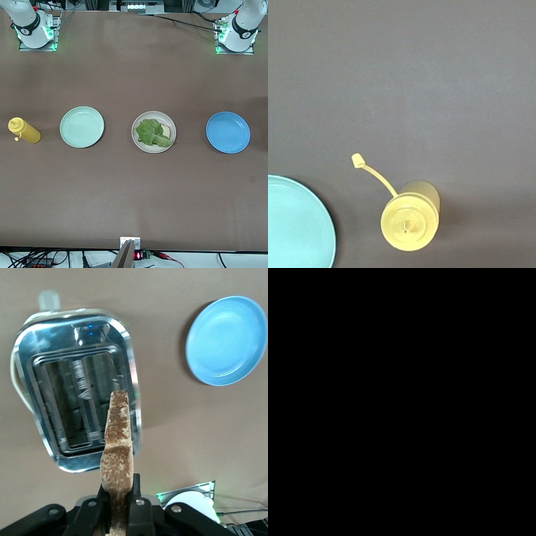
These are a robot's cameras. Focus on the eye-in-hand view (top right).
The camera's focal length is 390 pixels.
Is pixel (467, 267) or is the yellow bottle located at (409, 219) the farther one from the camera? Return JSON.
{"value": "pixel (467, 267)"}
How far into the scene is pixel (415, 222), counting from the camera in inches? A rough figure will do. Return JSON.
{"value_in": 16}
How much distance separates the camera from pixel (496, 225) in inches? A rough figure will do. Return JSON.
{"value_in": 22}
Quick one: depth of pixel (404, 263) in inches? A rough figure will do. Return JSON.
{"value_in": 23}
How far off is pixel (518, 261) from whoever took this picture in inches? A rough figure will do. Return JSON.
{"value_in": 22}
